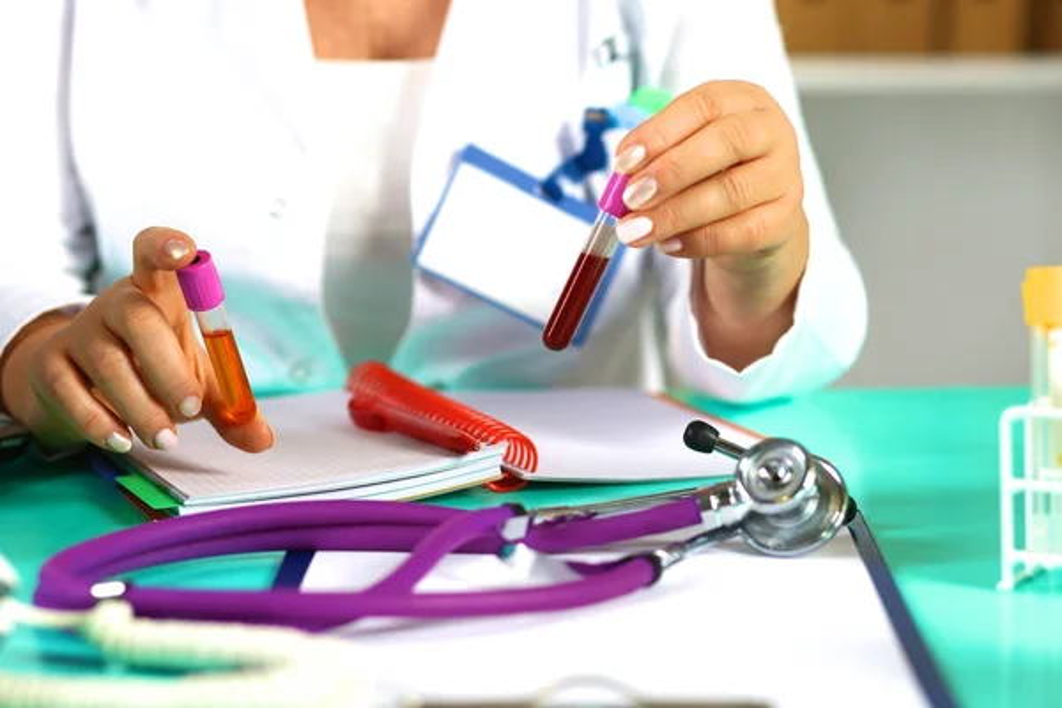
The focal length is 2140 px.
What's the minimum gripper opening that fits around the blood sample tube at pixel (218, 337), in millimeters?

Around 13 millimeters

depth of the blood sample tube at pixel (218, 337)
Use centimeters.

Around 98.8 centimeters

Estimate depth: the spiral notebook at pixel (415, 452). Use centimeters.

Around 103.5 centimeters

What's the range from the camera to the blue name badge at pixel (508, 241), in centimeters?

Around 128.5 centimeters

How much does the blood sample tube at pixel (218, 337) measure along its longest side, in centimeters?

Around 8.1 centimeters

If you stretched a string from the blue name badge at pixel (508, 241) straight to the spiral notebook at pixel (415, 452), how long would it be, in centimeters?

Around 27.8 centimeters

